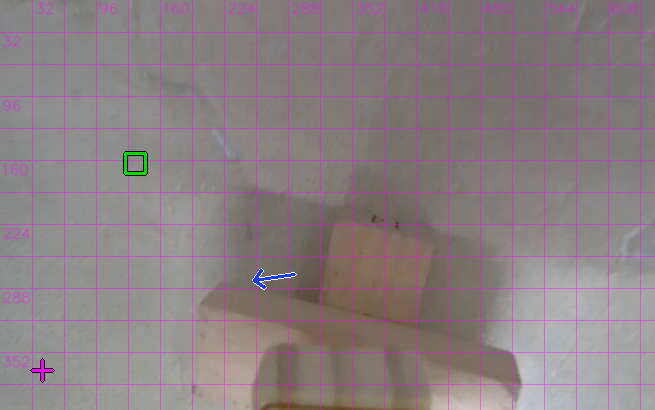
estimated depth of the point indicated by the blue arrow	5.8 inches
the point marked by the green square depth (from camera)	5.8 inches
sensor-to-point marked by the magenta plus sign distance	6.7 inches
